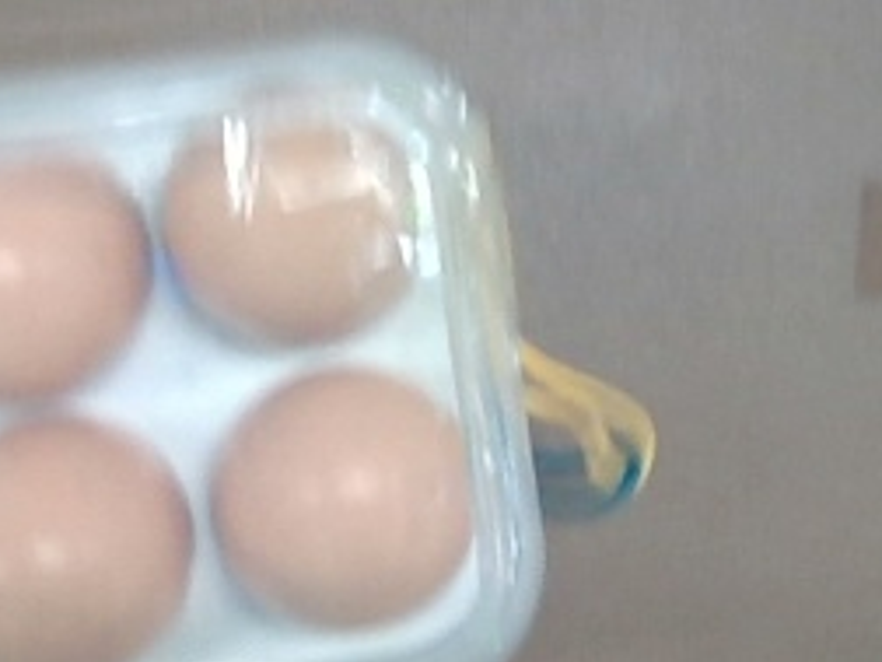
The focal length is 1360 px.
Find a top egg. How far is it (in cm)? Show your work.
Location: (278, 218)
Opposite edges: (161, 223), (406, 238)
Apparent size = sqrt((406 - 161)**2 + (238 - 223)**2) = 245 px
True size ~ 3.7 cm
Distance from the camera = focal length * true size / apparent size = 1360 * 3.7 / 245 = 20.5 cm
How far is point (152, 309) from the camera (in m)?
0.215
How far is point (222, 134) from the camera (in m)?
0.202
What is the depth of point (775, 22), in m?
0.263
